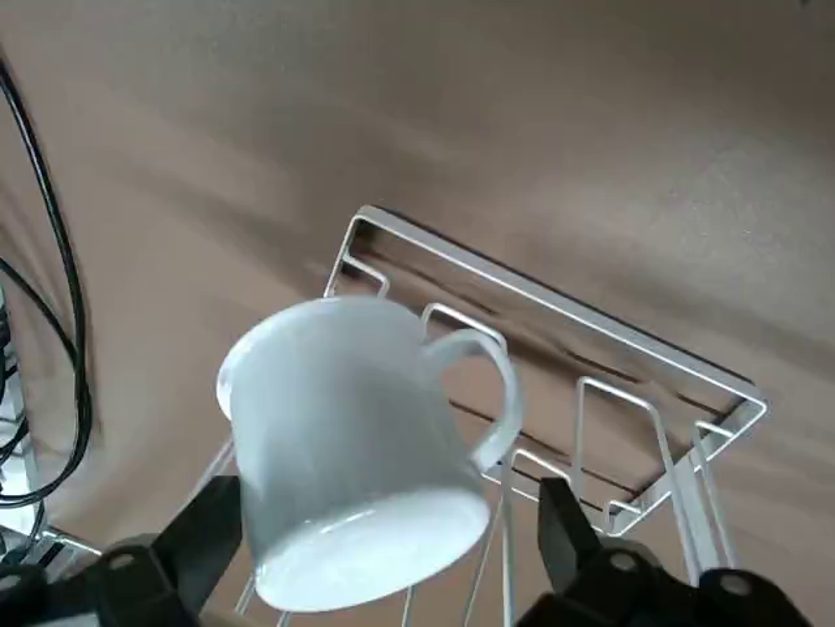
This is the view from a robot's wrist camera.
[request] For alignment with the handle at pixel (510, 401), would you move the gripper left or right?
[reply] Hmm, right.
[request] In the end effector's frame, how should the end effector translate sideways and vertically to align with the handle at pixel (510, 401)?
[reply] Go 4 cm to the right and 2 cm up.
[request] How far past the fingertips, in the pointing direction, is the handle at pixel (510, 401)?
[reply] I'd say 2 cm.
